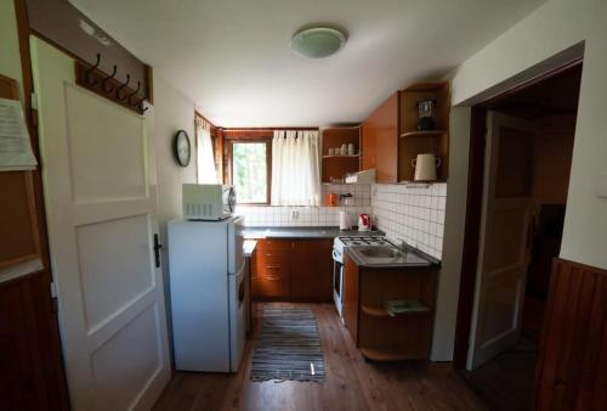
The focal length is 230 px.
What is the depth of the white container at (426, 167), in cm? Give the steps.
Edges: (426, 153), (426, 181)
Actual size ≈ 21.7 cm
Size in the image = 181 - 153 = 28 px
Depth = focal length * actual size / size in the image = 230 * 21.7 / 28 = 178.2 cm
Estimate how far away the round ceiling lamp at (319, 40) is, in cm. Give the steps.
Edges: (291, 42), (347, 39)
Actual size ≈ 30.6 cm
Size in the image = sqrt((347 - 291)^2 + (42 - 39)^2) = 56 px
Depth = focal length * actual size / size in the image = 230 * 30.6 / 56 = 125.7 cm
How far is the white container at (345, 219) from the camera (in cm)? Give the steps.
Edges: (344, 210), (344, 230)
Actual size ≈ 28.1 cm
Size in the image = 230 - 210 = 20 px
Depth = focal length * actual size / size in the image = 230 * 28.1 / 20 = 323.1 cm
